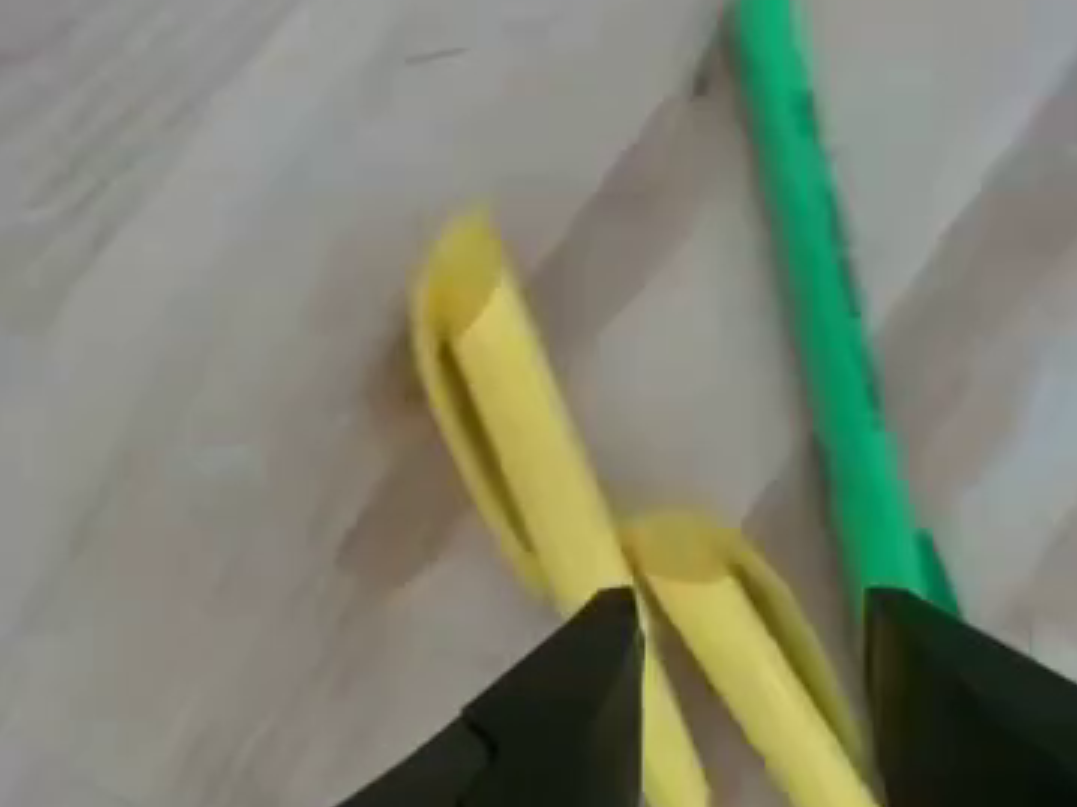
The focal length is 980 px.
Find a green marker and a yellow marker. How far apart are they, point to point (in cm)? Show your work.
Green marker: at (889, 550), depth ≈ 15.4 cm
Yellow marker: at (727, 604), depth ≈ 14.7 cm
Gap across the image ≈ 2.7 cm
Depth gap = 15.4 - 14.7 = 0.7 cm
Total distance = √(gap across the image² + depth gap²) = √(2.7² + 0.7²) = 2.8 cm
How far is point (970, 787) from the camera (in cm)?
7.7
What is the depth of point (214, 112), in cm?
13.2
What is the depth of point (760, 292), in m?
0.153
